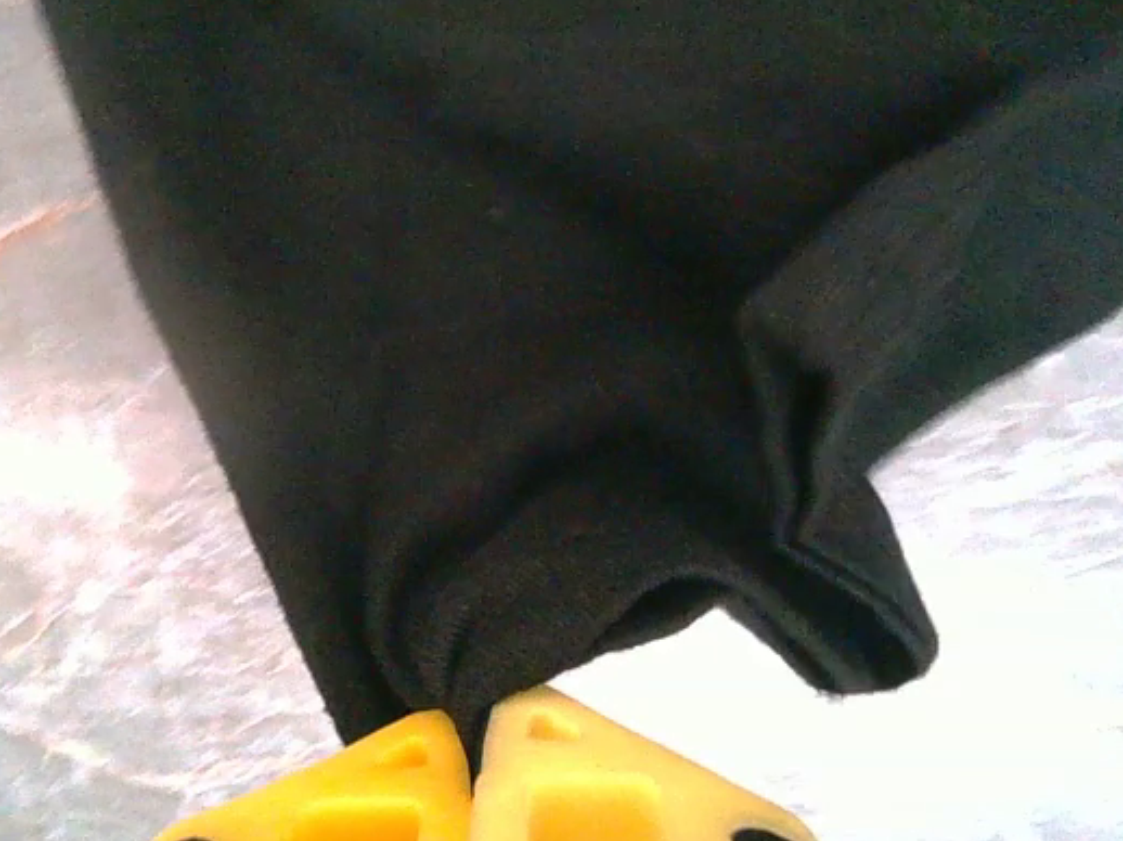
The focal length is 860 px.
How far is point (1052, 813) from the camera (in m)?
0.151
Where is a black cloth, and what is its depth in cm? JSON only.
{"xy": [564, 230], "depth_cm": 14.0}
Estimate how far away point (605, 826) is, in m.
0.072
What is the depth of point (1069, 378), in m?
0.135
